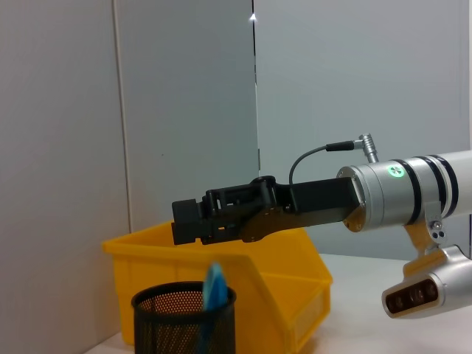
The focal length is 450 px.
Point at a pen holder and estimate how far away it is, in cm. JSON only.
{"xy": [172, 324], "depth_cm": 31.3}
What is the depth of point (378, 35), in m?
0.840
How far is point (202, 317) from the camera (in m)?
0.317
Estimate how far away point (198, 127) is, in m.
0.717
